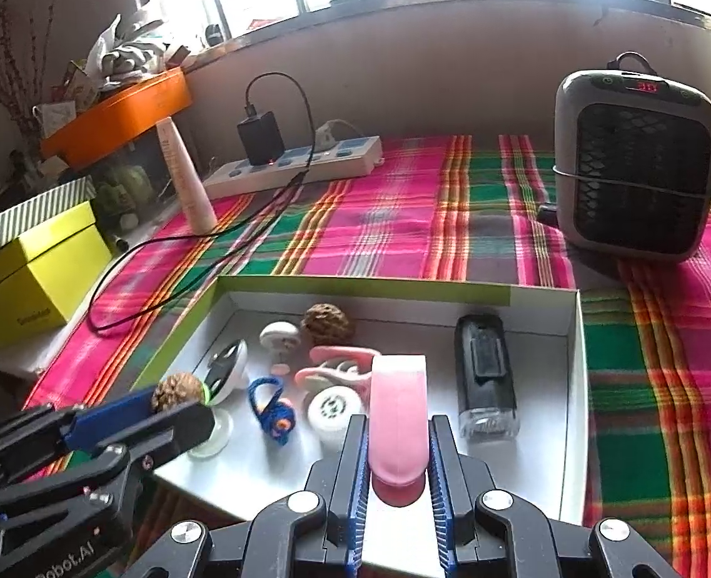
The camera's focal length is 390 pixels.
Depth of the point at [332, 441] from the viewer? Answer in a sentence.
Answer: The point at [332, 441] has a depth from the camera of 17.7 centimetres.
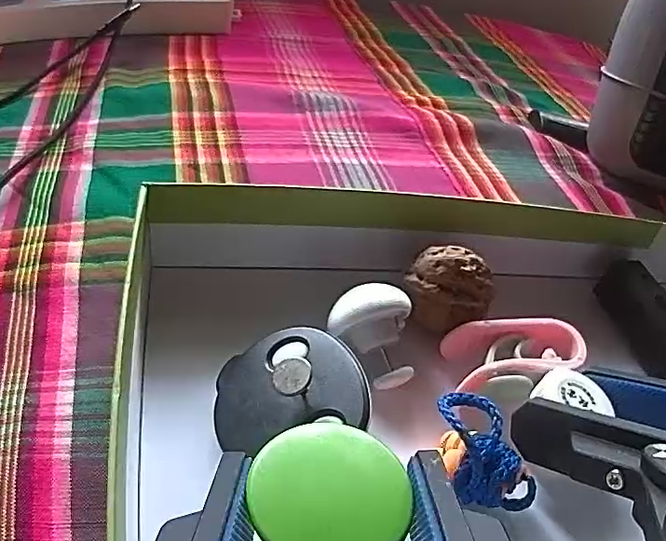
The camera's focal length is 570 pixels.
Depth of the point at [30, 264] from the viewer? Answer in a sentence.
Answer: The point at [30, 264] has a depth from the camera of 18.1 centimetres.
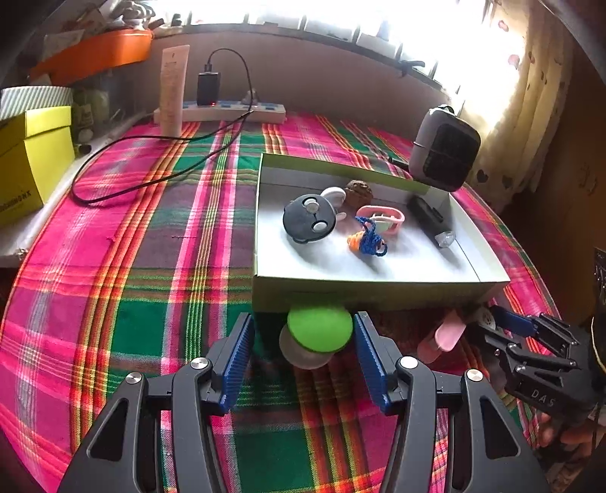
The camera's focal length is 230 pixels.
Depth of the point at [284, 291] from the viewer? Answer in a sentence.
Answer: The point at [284, 291] has a depth from the camera of 12.1 centimetres.
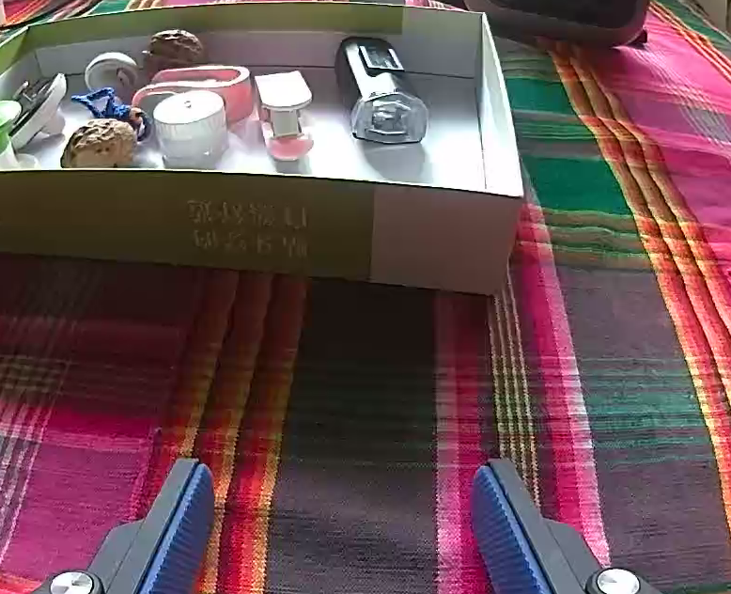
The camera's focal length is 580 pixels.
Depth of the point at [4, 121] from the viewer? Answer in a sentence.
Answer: The point at [4, 121] has a depth from the camera of 18.0 centimetres.
